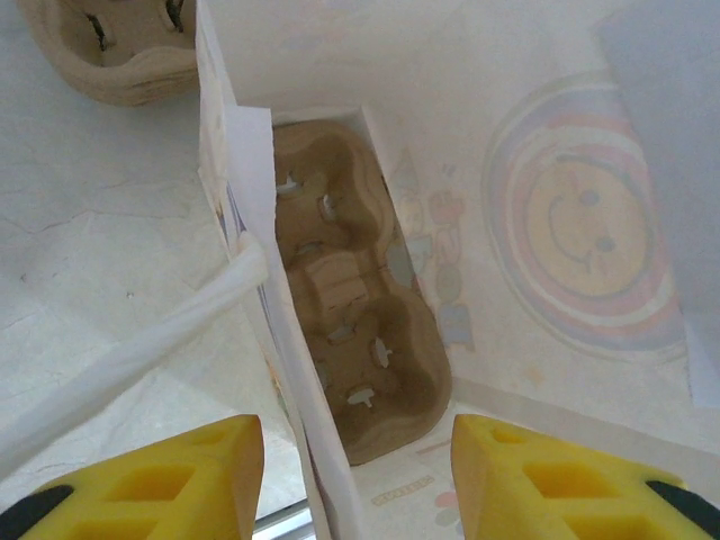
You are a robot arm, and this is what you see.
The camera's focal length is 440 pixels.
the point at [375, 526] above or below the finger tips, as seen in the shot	below
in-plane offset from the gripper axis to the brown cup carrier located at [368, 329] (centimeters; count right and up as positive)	1.0, -10.2
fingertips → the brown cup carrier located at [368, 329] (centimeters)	22.1
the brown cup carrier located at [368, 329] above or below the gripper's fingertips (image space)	above
